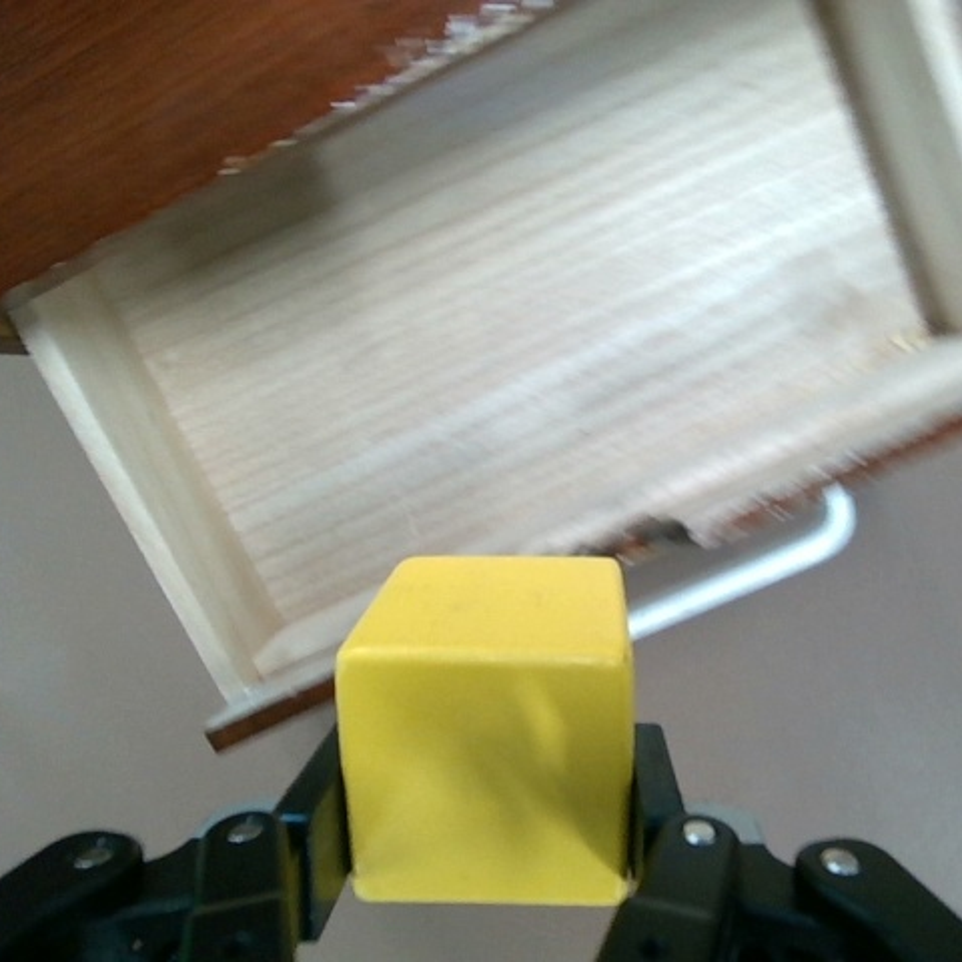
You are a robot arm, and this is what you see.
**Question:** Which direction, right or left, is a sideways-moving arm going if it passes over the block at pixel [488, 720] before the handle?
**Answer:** right

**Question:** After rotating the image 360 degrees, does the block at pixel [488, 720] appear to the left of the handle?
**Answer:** yes

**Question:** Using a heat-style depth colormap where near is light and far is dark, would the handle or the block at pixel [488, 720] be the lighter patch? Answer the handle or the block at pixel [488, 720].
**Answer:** the block

